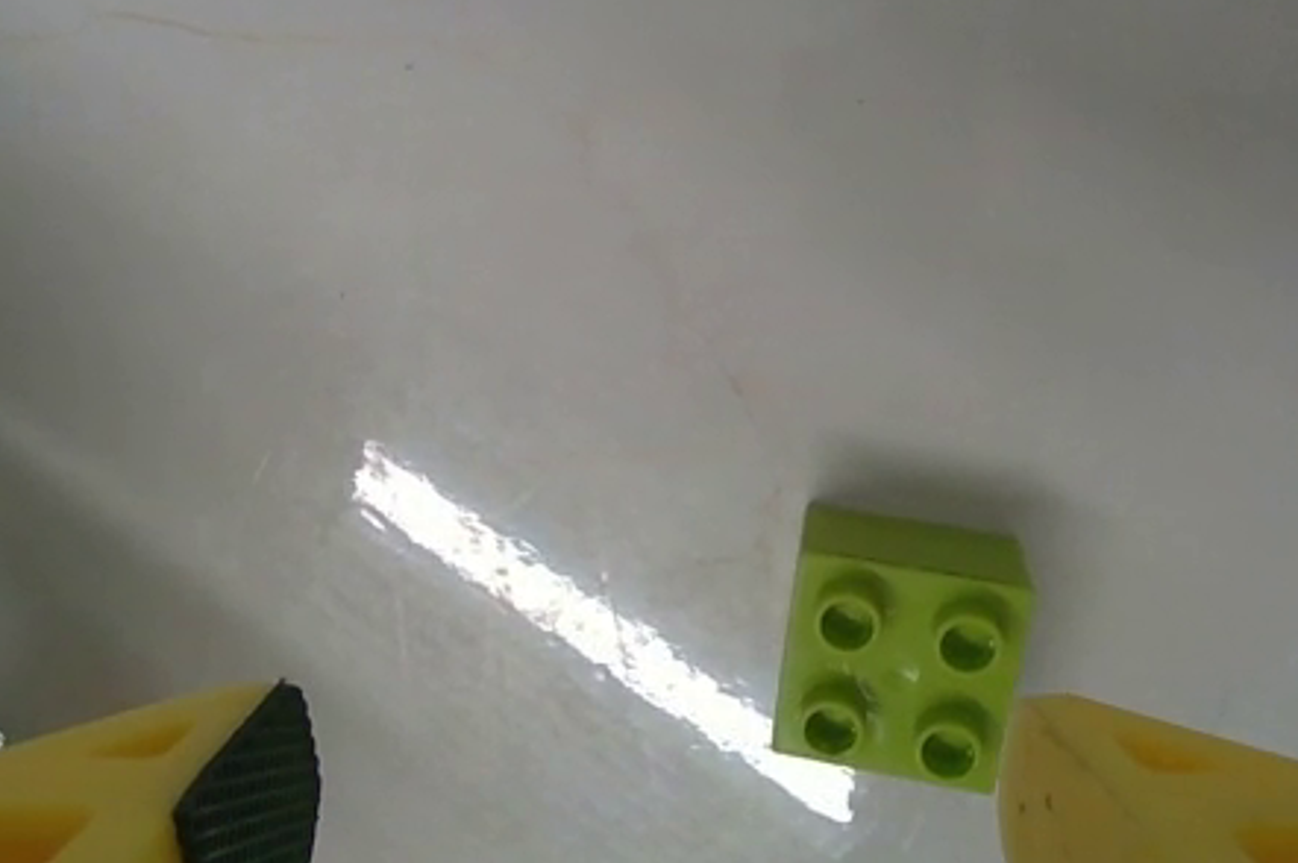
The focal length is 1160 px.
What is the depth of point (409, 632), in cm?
19.5
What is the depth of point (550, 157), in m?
0.17
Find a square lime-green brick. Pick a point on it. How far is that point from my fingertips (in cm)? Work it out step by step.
Where the fingertips would meet: at (654, 741), depth ≈ 9.4 cm
Square lime-green brick: at (908, 647), depth ≈ 15.9 cm
Forward = object depth - fingertip depth = 15.9 - 9.4 = 6.5 cm
Right of the fingertips ≈ 3.6 cm
Down from the fingertips ≈ 1.0 cm
Total distance = sqrt(forward^2 + right^2 + down^2) = sqrt(6.5^2 + 3.6^2 + 1.0^2) = 7.5 cm
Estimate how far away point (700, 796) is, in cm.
19.0
